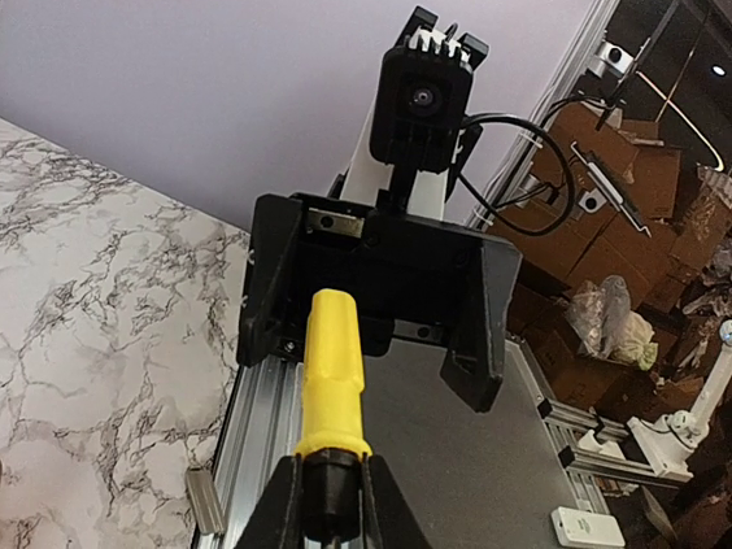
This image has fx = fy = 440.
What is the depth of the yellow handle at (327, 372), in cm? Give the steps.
True size ≈ 1.6 cm
Edge pixels: (304, 372), (364, 374)
Apparent size = √((364 − 304)² + (374 − 372)²) = 60 px
Distance = focal length × true size ÷ apparent size = 440 × 1.6 ÷ 60 = 11.7 cm
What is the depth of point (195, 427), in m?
0.368
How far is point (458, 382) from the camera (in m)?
0.163
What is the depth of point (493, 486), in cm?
46.1
